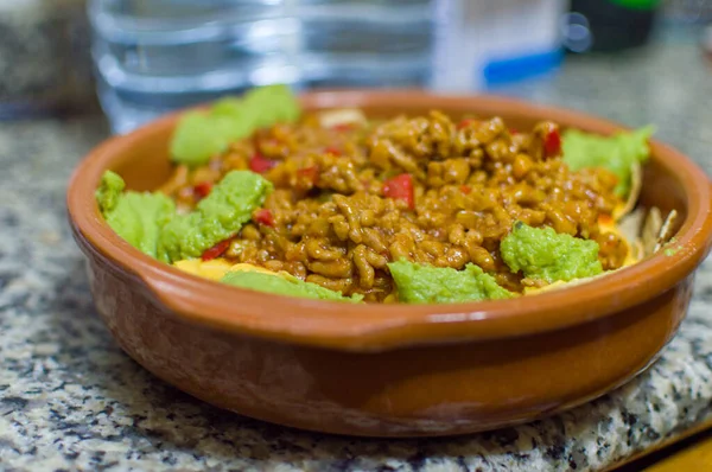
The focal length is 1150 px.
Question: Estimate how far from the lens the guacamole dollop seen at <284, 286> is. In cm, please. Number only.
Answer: 26.7

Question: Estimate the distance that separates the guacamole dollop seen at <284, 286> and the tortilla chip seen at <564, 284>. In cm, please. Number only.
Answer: 6.9

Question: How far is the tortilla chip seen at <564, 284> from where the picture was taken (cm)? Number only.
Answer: 28.1

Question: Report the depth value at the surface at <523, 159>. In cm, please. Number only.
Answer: 31.3

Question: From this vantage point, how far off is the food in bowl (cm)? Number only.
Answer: 29.9

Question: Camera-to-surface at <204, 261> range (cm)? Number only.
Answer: 30.2

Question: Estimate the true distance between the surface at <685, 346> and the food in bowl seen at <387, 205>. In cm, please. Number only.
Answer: 9.2

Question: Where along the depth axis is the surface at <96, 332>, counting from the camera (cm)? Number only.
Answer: 32.4

